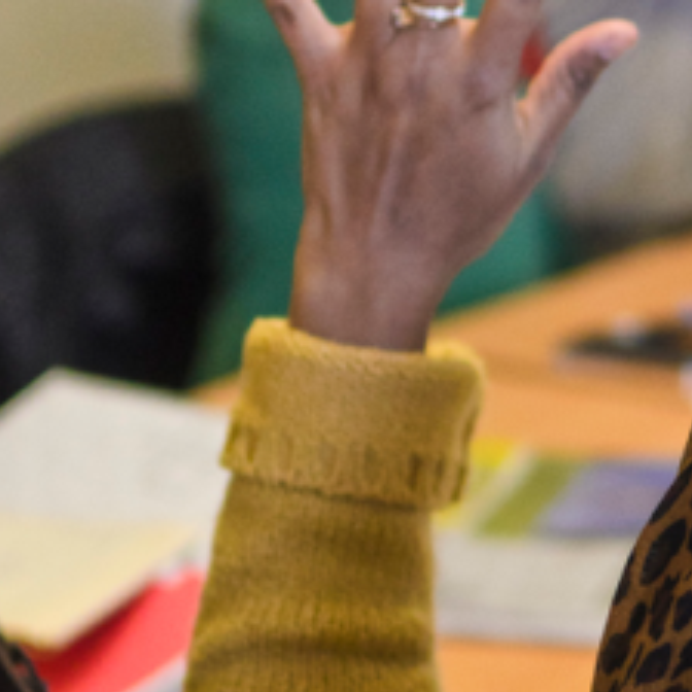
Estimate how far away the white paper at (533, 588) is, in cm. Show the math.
Opposite edges: (434, 582), (615, 589)
True span ~ 8.1 cm
Span in the image = sqrt((615 - 434)**2 + (589 - 582)**2) = 181 px
Focal length ~ 5480 px
Depth = focal length * true span / span in the image = 5480 * 8.1 / 181 = 245.2 cm
